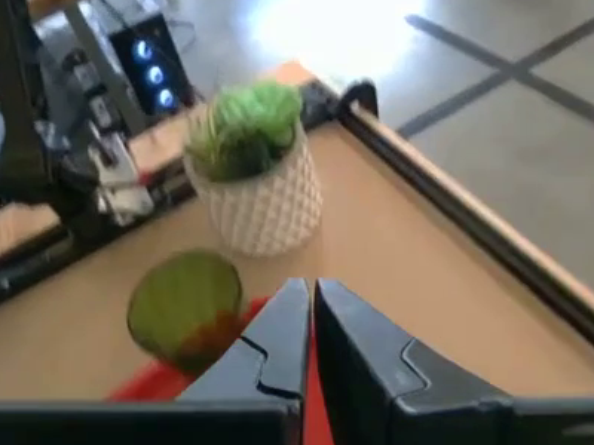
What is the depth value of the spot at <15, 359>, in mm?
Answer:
558 mm
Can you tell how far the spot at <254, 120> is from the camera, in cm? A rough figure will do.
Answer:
48 cm
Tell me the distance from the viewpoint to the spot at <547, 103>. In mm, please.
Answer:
1891 mm
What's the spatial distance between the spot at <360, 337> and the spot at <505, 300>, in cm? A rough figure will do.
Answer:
45 cm
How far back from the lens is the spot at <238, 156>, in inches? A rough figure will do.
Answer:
19 in
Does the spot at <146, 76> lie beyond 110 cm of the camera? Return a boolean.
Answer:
true
